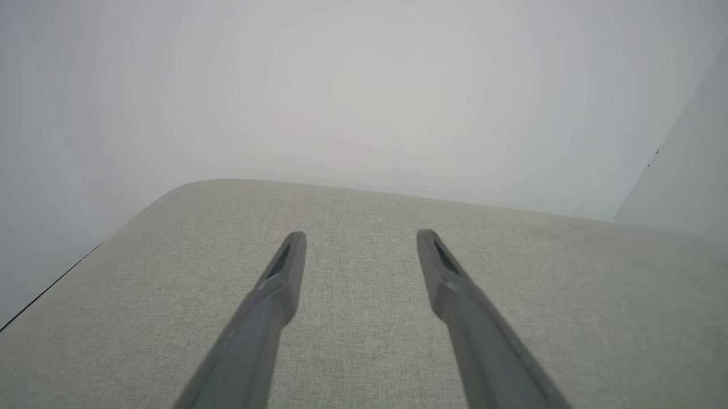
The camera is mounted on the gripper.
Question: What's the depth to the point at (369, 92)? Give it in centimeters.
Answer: around 56.0 centimeters

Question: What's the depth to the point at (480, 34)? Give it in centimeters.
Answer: around 52.2 centimeters

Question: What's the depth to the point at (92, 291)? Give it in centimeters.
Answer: around 24.9 centimeters

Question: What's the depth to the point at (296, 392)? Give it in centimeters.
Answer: around 19.2 centimeters

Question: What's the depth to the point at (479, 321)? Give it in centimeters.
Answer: around 6.6 centimeters

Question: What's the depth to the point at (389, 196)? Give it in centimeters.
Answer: around 45.1 centimeters

